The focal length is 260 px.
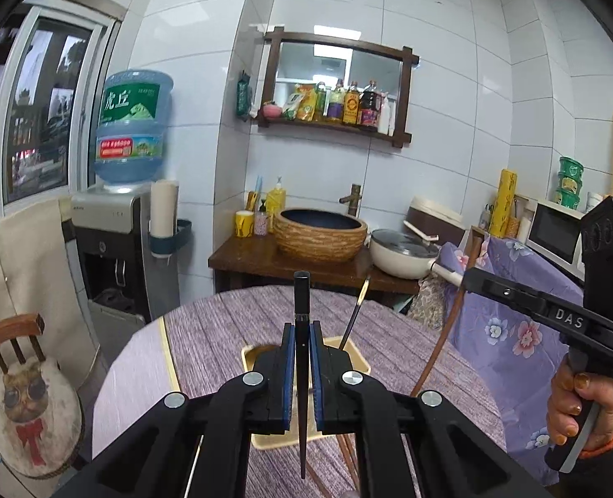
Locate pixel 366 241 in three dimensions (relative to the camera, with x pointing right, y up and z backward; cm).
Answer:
(28.6, 3.9, -118.7)

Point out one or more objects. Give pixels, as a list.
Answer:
- water bottle [132, 125]

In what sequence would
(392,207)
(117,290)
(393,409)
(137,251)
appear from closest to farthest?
(393,409) < (137,251) < (117,290) < (392,207)

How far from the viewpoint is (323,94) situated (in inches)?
39.80

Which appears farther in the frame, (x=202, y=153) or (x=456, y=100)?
(x=456, y=100)

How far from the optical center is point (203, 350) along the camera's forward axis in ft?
1.445

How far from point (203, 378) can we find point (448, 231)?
1077 millimetres

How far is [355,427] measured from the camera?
60 millimetres

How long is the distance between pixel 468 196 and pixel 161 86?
1.506 meters

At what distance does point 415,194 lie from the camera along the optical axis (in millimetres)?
1216

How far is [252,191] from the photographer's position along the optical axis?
1.189 m

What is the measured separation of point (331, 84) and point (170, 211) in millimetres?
932

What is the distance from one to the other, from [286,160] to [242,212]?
1.086ft

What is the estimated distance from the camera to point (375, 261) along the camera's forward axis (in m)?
0.937

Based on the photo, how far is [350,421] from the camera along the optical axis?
60mm

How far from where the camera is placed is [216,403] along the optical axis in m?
0.062

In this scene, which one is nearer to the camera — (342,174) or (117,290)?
(117,290)

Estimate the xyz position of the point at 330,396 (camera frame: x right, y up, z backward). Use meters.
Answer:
(0.008, -0.045, -0.069)
